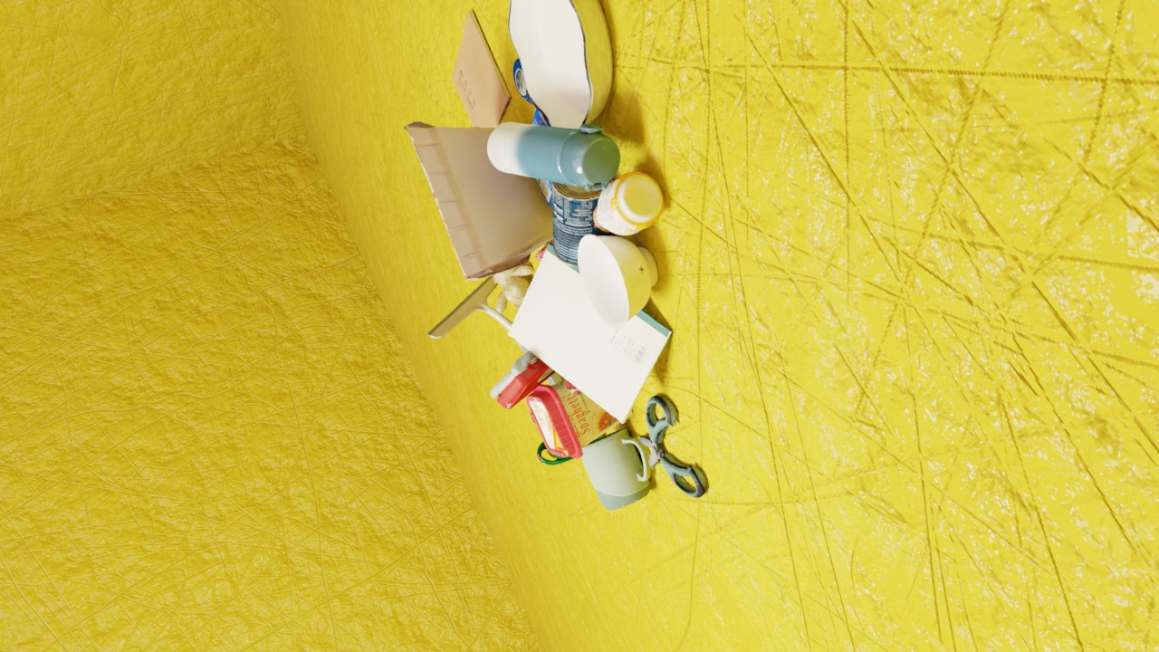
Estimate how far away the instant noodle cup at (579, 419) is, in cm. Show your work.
Edge pixels: (533, 389), (581, 455)
Real size ≈ 12.1 cm
Apparent size = √((581 - 533)² + (455 - 389)²) = 82 px
Focal length ≈ 830 px
Depth = focal length × real size / apparent size = 830 × 12.1 / 82 = 122.5 cm
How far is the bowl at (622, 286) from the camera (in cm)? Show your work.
Edge pixels: (617, 236), (617, 326)
Real size ≈ 10.8 cm
Apparent size = 326 - 236 = 90 px
Depth = focal length × real size / apparent size = 830 × 10.8 / 90 = 99.6 cm
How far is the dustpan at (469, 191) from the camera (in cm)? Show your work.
Edge pixels: (420, 122), (483, 278)
Real size ≈ 24.4 cm
Apparent size = √((483 - 420)² + (278 - 122)²) = 168 px
Depth = focal length × real size / apparent size = 830 × 24.4 / 168 = 120.5 cm
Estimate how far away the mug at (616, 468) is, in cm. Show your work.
Edge pixels: (602, 437), (634, 502)
Real size ≈ 11.0 cm
Apparent size = √((634 - 602)² + (502 - 437)²) = 72 px
Depth = focal length × real size / apparent size = 830 × 11.0 / 72 = 126.8 cm
